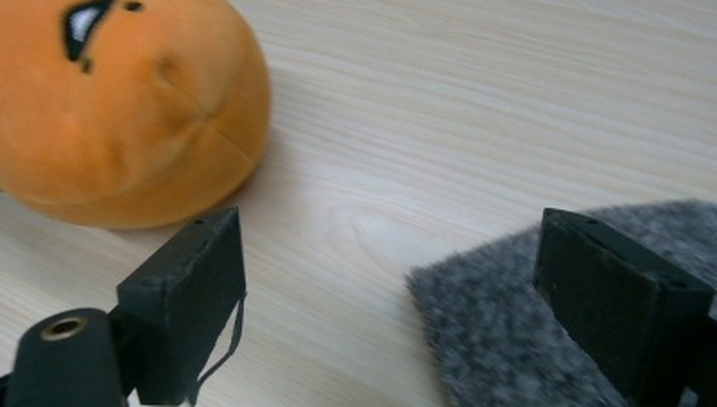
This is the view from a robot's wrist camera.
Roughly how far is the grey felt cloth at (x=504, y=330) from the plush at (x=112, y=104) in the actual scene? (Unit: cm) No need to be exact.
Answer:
Straight line: 17 cm.
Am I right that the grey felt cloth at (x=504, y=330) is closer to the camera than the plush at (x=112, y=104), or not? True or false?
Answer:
false
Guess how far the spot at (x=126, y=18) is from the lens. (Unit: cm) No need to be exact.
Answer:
Maybe 14 cm.
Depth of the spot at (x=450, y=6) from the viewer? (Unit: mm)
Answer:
Approximately 292 mm.
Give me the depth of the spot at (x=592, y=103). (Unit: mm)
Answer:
It's roughly 238 mm from the lens.
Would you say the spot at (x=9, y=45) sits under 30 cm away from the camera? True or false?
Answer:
true
